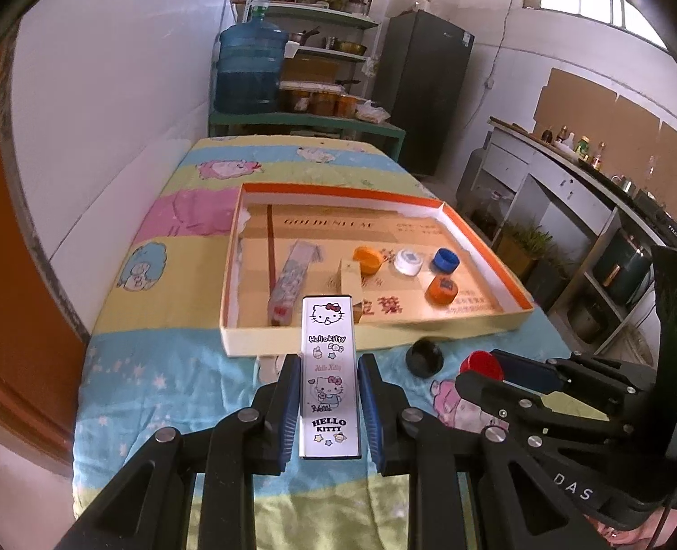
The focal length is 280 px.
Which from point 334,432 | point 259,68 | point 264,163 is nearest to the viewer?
point 334,432

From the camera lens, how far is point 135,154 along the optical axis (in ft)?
0.808

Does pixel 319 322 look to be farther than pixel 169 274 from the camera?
No

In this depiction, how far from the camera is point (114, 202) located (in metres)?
0.206

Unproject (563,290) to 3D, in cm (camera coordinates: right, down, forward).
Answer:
(103.5, 5.5, 96.0)

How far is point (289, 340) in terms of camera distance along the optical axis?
0.576 feet

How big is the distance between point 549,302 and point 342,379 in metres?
1.372

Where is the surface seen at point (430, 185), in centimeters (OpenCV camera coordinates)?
(78.6, -77.2, 220.4)

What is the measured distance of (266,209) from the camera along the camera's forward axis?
13.08 inches

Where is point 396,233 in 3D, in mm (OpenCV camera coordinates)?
(73, -52, 341)

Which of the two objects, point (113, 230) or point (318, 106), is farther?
point (318, 106)

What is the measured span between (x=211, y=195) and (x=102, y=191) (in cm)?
17.6

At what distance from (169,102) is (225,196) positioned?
237 millimetres

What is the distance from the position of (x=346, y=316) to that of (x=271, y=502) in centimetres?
11.4

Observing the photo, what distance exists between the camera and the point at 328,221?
0.336 m

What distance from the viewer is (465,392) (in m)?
0.139

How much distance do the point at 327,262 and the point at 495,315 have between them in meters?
0.169

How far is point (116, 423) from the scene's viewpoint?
11.5 centimetres

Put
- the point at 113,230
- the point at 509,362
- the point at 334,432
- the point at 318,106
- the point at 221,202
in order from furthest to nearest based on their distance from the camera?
the point at 318,106 > the point at 221,202 > the point at 113,230 > the point at 509,362 > the point at 334,432

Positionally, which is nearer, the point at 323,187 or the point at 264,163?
the point at 323,187

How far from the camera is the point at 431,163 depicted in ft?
7.307

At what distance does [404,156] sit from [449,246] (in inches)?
80.36

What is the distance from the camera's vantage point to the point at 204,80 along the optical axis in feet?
1.992
